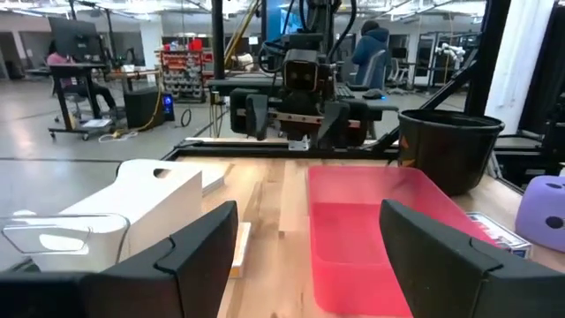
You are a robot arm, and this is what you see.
- Is it more than 0.1 meters from the camera to the spot at pixel (33,263)? Return a boolean.
- true
- Work out which of the spot at pixel (320,282) and the spot at pixel (130,53) is closer to the camera.
- the spot at pixel (320,282)
- Range to the spot at pixel (149,109)? A rough figure will do.
- approximately 4.0 meters
- Which one's nearer, the spot at pixel (535,117) or the spot at pixel (222,66)?
- the spot at pixel (222,66)
- i need the depth for the spot at pixel (159,24)
A rough figure will do.
- approximately 4.7 meters
- How much distance lies between the spot at pixel (222,66) and the spot at pixel (320,282), point to point? A rough figure will do.
- approximately 1.1 meters
- I need the actual distance from the spot at pixel (149,109) to the spot at pixel (159,24), not the on-screen one. A rough figure will do.
- approximately 1.7 meters
- Taking depth into account, what's the distance between the spot at pixel (130,53) and the spot at pixel (535,117)? A rough figure will do.
- approximately 6.3 meters
